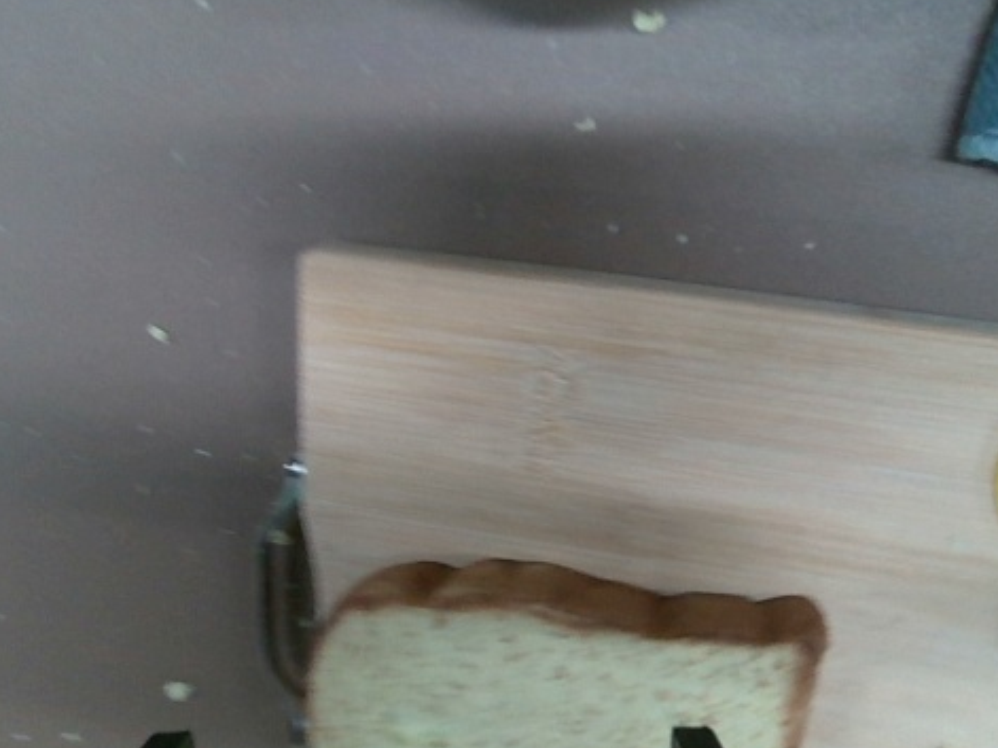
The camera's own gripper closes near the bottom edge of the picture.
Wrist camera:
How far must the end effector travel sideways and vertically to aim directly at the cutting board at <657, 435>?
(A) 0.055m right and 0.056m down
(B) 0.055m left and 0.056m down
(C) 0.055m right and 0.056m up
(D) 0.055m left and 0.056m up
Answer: C
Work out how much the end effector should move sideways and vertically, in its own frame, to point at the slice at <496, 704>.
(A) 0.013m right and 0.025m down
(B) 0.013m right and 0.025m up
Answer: A
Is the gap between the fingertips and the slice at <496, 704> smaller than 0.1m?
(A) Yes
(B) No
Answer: A
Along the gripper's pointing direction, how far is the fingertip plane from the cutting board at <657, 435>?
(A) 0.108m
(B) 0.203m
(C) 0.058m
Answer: C
